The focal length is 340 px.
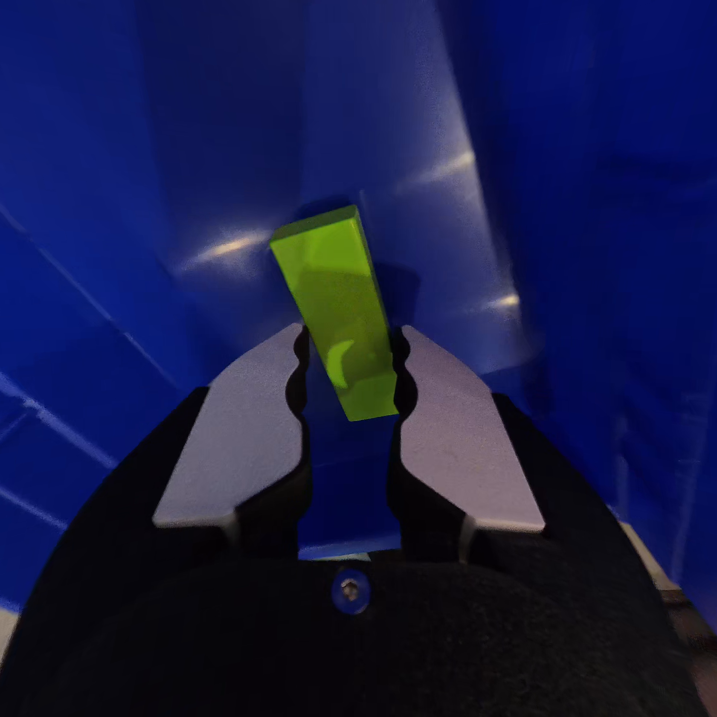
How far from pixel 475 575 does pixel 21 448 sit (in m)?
0.157

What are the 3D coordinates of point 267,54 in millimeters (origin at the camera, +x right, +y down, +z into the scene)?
(-28, -92, 100)

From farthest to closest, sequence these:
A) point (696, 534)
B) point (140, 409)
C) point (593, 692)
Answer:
point (140, 409) > point (696, 534) > point (593, 692)

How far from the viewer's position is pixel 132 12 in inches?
3.78

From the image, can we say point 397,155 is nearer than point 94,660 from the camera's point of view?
No

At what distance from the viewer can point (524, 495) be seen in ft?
0.225

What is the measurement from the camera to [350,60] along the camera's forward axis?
101mm

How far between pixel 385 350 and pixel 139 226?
111 millimetres

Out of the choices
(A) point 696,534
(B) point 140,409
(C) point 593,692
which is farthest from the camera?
(B) point 140,409

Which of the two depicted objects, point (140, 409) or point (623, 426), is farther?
point (140, 409)

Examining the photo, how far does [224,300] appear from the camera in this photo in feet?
0.504

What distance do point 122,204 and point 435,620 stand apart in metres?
0.162

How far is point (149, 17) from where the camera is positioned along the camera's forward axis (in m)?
0.097

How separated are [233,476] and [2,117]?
0.494ft

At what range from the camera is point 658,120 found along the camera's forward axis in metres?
0.057

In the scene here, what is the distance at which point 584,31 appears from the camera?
64 millimetres

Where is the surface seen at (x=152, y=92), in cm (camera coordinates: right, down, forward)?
(-6.7, -8.6, 10.8)

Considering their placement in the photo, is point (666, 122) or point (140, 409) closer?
point (666, 122)

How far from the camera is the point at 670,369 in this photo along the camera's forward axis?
0.264ft

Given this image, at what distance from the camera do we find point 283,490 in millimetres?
69

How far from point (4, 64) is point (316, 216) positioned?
0.352 ft

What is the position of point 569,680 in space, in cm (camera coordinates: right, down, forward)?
(2.5, 3.9, 4.3)

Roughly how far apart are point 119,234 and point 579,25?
15.8 centimetres
